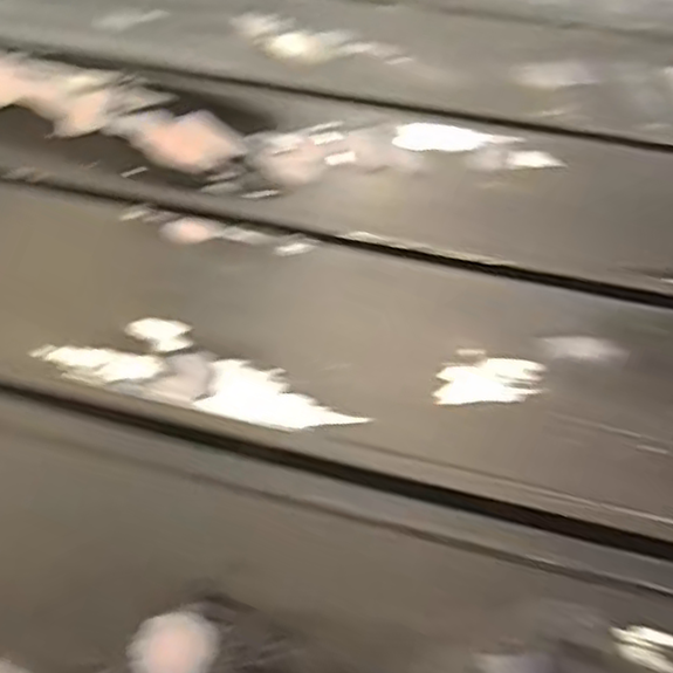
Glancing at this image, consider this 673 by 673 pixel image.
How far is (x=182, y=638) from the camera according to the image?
0.491m

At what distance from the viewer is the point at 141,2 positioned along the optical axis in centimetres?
97.1

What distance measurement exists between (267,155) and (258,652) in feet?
1.535

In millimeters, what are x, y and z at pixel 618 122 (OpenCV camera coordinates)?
(287, -229, 891)

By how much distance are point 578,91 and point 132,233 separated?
0.522 meters

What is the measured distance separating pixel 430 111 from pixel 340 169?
138 mm

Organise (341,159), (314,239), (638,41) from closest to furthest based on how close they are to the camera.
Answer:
(314,239) → (341,159) → (638,41)

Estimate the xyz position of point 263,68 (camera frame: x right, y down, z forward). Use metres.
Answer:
(-0.083, -0.306, 0.880)

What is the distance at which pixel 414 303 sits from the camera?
0.671 meters

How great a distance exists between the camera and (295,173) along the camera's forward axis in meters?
0.772

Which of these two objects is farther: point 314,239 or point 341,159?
point 341,159

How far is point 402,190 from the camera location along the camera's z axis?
802 millimetres

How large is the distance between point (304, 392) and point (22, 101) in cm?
46.6

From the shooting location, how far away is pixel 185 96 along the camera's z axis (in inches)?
32.39

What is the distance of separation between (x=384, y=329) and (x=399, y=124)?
10.89 inches

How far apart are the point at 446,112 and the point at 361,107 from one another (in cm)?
8.9

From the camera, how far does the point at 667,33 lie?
1011 mm

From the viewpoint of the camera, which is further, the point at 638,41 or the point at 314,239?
the point at 638,41

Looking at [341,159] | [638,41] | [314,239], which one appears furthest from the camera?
[638,41]

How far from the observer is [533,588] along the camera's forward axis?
1.802ft

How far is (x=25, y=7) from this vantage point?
93.3cm

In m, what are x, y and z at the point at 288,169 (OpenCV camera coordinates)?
(-0.049, -0.166, 0.773)
